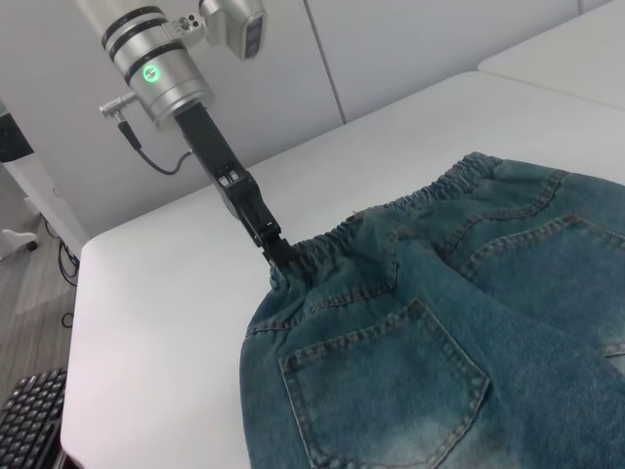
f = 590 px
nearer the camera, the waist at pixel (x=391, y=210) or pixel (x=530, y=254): pixel (x=530, y=254)
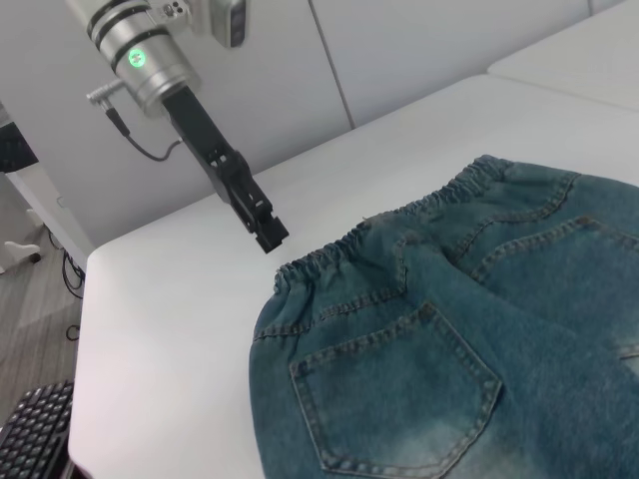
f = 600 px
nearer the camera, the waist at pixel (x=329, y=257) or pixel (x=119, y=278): waist at pixel (x=329, y=257)
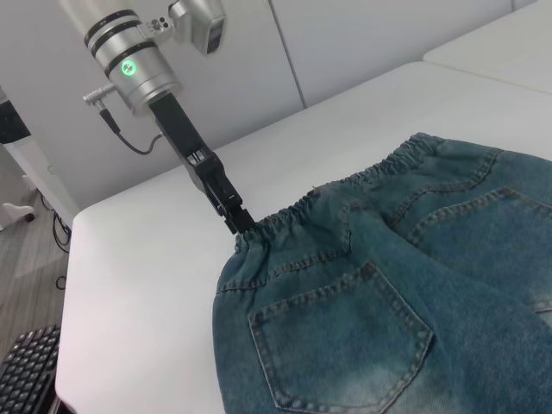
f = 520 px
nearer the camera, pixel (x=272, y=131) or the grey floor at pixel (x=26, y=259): pixel (x=272, y=131)
